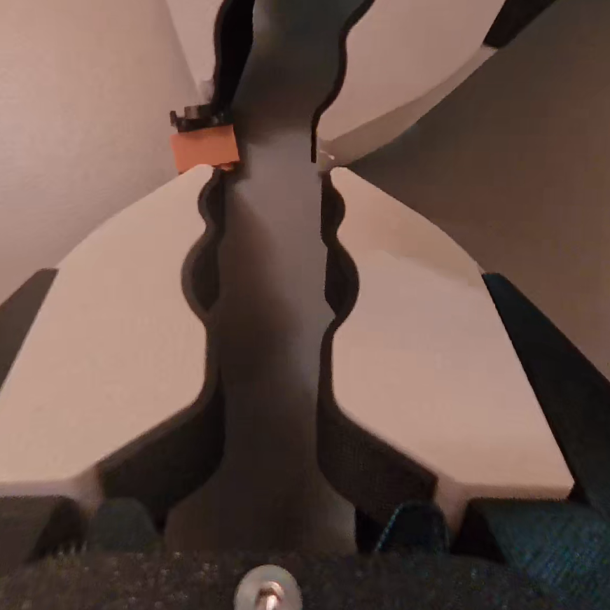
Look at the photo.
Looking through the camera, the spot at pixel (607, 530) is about 2.6 in away.
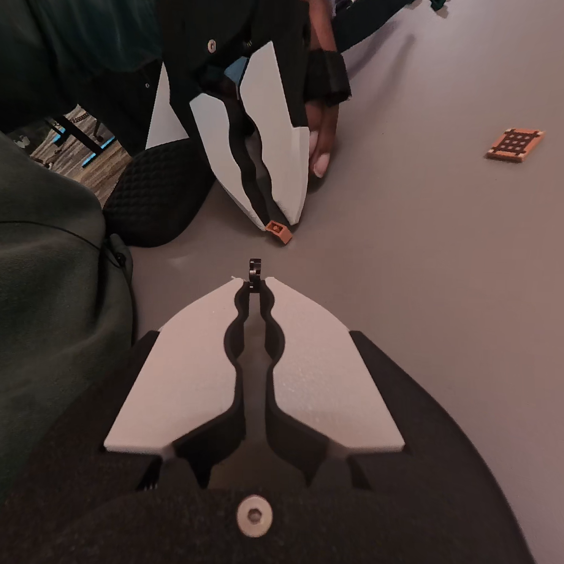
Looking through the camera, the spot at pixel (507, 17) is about 8.3 in away.
